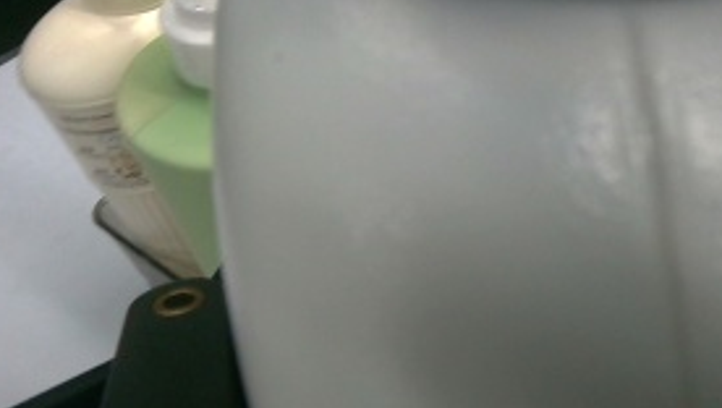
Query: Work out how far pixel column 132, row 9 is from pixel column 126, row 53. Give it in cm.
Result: about 1.6 centimeters
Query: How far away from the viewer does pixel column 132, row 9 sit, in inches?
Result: about 8.2 inches
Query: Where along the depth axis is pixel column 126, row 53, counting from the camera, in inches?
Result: about 8.2 inches
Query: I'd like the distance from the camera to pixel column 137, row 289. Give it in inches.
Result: about 14.4 inches
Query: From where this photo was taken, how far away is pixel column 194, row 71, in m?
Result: about 0.174 meters
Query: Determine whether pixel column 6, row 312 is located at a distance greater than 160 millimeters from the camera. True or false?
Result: true
